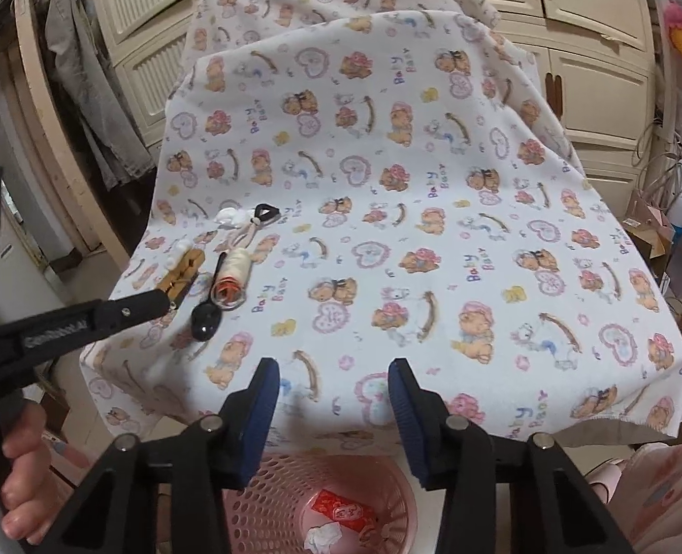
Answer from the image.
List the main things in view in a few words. Gripper, patterned cloth, small items, pink basket, cabinets, hand
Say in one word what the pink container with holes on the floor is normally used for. Trash
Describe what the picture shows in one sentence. A black two-fingered gripper is held in front of a surface draped with a white teddy-bear-patterned cloth, with a few small items on its left side and a pink basket below.
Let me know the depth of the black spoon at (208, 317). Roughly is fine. 9 in.
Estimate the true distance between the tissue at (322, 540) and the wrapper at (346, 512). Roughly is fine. 3 in.
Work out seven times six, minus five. Thirty-seven
